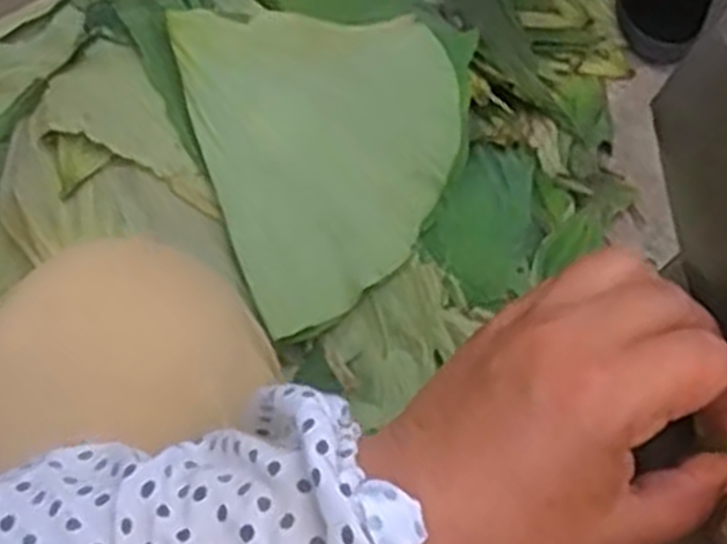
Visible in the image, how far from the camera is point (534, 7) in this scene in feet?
3.469

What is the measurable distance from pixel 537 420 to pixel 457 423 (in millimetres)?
30

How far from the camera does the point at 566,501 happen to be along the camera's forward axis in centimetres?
32.0

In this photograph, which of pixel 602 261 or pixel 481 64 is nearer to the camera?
pixel 602 261

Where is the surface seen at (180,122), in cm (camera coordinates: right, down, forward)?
(-15.6, -12.7, 89.1)

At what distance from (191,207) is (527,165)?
32.1cm

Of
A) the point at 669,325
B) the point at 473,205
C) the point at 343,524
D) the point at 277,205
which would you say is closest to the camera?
the point at 343,524

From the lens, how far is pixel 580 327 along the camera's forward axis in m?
0.338

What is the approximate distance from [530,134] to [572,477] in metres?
0.711

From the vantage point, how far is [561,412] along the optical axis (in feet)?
1.042

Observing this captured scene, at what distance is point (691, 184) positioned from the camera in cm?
41.3

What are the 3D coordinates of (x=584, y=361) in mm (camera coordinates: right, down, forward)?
(68, 28, 323)

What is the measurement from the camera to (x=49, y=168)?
0.922 meters

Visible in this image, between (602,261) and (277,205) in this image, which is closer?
(602,261)

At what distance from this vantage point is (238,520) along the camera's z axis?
333 mm

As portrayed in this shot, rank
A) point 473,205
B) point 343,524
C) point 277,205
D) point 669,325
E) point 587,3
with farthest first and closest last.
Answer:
point 587,3
point 473,205
point 277,205
point 669,325
point 343,524

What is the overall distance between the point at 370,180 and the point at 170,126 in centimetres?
17.8

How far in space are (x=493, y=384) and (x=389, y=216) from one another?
0.571 metres

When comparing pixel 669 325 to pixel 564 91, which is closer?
pixel 669 325

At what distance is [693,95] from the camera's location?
413 mm

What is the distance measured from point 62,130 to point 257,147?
172 millimetres

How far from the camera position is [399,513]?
32.0cm

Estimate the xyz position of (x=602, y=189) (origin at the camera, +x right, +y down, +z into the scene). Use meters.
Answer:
(0.223, -0.077, 0.975)
